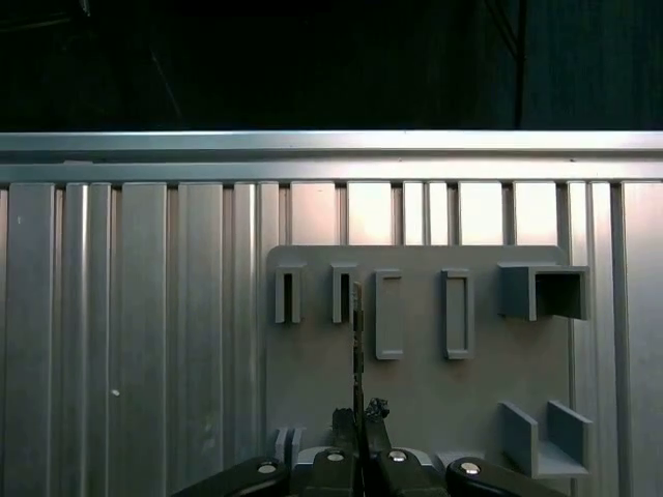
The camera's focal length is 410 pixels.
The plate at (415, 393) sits 27.9 cm from the camera.
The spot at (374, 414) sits 15.2 cm from the camera.
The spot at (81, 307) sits 28.2 cm from the camera.
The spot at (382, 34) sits 112.1 cm from the camera.
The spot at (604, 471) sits 28.6 cm from the camera.
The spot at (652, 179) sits 29.5 cm from the camera.
